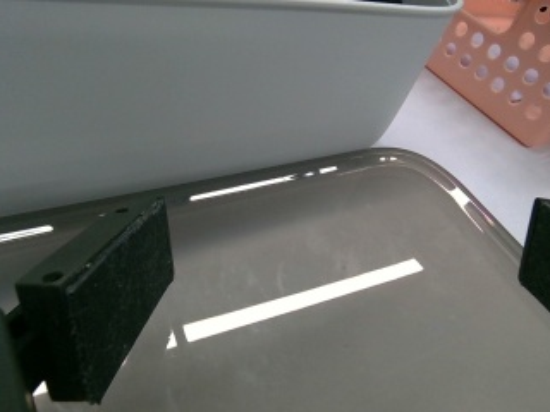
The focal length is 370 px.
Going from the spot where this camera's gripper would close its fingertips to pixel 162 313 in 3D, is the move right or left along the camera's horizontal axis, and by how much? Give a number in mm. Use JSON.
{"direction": "left", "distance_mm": 54}

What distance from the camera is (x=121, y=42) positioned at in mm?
94

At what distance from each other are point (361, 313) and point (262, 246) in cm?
4.4

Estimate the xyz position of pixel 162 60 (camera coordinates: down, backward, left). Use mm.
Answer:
(-39, -103, 30)

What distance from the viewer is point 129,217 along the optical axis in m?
0.08

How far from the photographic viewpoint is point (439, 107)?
246 mm

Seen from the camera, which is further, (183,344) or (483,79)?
(483,79)

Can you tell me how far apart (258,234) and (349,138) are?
0.222 ft

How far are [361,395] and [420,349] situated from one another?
0.03 meters

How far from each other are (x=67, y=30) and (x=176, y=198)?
70mm

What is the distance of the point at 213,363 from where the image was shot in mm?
113

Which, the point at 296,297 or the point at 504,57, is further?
the point at 504,57

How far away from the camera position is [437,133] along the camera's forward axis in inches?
8.87

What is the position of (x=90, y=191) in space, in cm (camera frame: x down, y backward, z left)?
(-0.5, -13.0, 6.1)

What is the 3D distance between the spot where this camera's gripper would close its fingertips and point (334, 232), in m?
0.04

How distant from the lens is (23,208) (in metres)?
0.12

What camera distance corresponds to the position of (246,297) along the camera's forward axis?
0.13 metres

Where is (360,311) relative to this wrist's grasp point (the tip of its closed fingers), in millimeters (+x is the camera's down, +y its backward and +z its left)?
(31, -20, -11)

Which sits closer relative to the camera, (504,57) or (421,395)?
(421,395)

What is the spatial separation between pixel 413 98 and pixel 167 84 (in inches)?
7.46

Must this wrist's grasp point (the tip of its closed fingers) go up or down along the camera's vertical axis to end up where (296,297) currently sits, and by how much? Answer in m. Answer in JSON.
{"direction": "down", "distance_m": 0.025}

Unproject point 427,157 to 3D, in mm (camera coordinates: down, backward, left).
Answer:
(-28, -205, -87)

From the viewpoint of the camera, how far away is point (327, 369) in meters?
0.12

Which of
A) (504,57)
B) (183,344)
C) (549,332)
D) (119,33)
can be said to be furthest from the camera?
(504,57)

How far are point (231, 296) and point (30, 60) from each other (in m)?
0.08

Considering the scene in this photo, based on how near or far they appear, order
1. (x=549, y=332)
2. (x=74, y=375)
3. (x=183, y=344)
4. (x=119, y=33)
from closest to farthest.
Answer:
(x=74, y=375), (x=119, y=33), (x=183, y=344), (x=549, y=332)

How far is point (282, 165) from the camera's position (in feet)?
0.55
